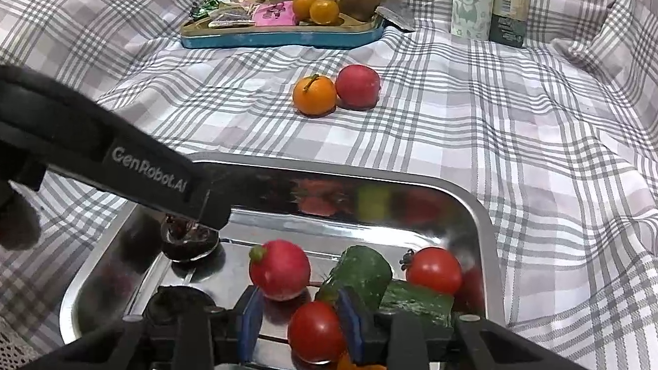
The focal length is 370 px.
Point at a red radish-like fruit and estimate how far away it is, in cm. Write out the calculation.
Position in the image: (280, 271)
Endpoints: (271, 240), (288, 300)
Apparent size = √((288 - 271)² + (300 - 240)²) = 62 px
Actual size ≈ 3.6 cm
Depth = focal length · actual size / apparent size = 370 · 3.6 / 62 = 21.5 cm
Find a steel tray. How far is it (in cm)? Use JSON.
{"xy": [486, 226], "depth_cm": 21.9}
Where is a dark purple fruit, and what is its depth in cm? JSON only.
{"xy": [188, 244], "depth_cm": 24.0}
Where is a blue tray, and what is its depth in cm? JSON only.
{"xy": [283, 37], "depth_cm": 46.4}
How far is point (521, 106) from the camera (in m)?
0.335
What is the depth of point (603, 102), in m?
0.343
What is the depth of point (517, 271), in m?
0.213
